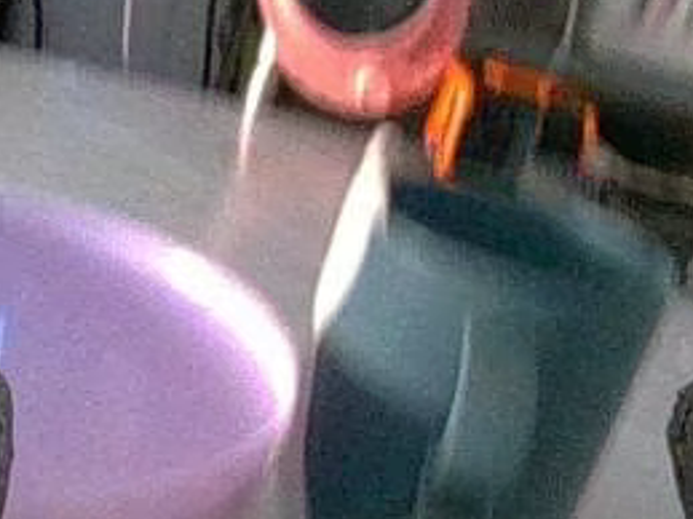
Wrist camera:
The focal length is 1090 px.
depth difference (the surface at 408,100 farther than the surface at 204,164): 5.4 inches
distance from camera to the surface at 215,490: 7.2 inches
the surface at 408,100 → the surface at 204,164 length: 7.3 inches
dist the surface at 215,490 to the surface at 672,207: 19.0 inches
